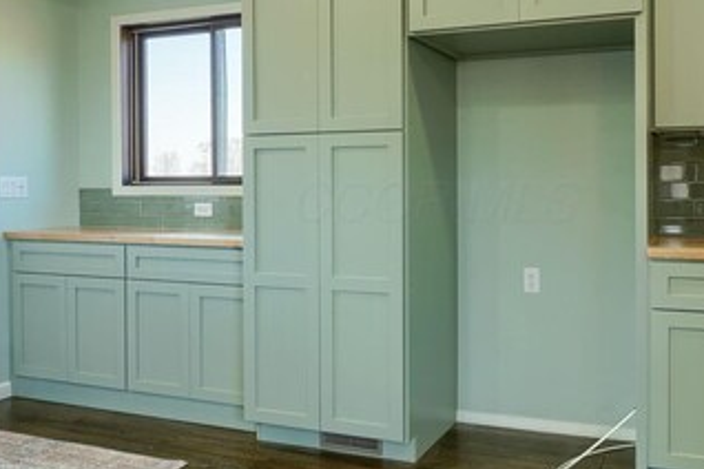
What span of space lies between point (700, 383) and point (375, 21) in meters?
1.88

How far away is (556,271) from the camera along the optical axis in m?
3.15

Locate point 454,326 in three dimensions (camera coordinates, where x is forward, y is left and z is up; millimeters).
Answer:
(3373, -513, -442)

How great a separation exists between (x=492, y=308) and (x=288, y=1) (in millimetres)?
1691

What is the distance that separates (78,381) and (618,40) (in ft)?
10.6

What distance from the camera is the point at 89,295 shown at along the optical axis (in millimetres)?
3898

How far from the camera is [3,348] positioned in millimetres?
4219

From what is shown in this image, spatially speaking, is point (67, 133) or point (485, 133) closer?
point (485, 133)

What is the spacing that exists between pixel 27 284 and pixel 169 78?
141cm

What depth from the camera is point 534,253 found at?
10.5 ft

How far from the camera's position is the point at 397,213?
2.88 metres

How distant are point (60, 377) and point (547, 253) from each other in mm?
2697

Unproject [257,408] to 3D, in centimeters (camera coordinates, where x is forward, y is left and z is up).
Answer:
(329, 41, -78)

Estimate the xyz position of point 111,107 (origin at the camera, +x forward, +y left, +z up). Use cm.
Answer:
(445, 144, 79)

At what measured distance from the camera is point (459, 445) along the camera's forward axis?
10.4 feet

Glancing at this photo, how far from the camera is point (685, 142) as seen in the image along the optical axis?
2.86m

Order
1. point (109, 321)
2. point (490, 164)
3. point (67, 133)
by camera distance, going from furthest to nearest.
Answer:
1. point (67, 133)
2. point (109, 321)
3. point (490, 164)

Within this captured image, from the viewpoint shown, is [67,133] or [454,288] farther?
[67,133]

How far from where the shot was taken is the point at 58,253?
3.98m

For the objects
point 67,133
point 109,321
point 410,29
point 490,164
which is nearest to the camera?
point 410,29

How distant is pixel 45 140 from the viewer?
4419mm

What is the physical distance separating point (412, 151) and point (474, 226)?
2.07ft

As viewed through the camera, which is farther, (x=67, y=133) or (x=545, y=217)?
(x=67, y=133)
